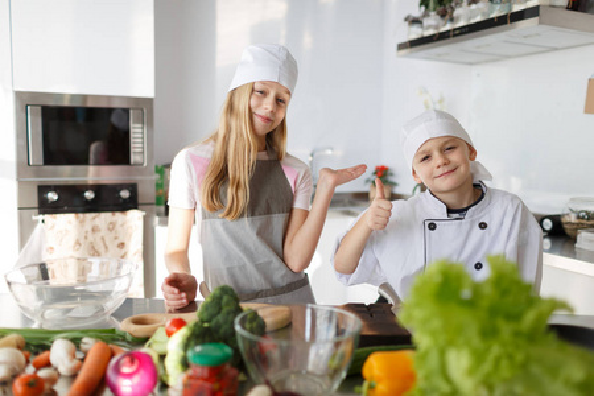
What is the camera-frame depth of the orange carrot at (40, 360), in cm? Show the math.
Edges: (31, 362), (50, 362)
Real span parallel to the image plane ≈ 3.1 cm
Span in pixels = 50 − 31 = 19 px
Focal length ≈ 500 px
Distance = focal length × real span ÷ span in pixels = 500 × 3.1 ÷ 19 = 81.6 cm
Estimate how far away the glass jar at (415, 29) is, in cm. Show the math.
Edges: (415, 21), (415, 37)
Real span parallel to the image plane ≈ 8.8 cm
Span in pixels = 37 − 21 = 16 px
Distance = focal length × real span ÷ span in pixels = 500 × 8.8 ÷ 16 = 275.0 cm
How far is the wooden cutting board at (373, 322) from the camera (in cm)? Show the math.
Edges: (340, 305), (411, 343)
Real span parallel to the image plane ≈ 13.9 cm
Span in pixels = √((411 − 340)² + (343 − 305)²) = 81 px
Distance = focal length × real span ÷ span in pixels = 500 × 13.9 ÷ 81 = 85.8 cm
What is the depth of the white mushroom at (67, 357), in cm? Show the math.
Edges: (65, 338), (65, 376)
Real span parallel to the image plane ≈ 5.8 cm
Span in pixels = 376 − 338 = 38 px
Distance = focal length × real span ÷ span in pixels = 500 × 5.8 ÷ 38 = 76.3 cm
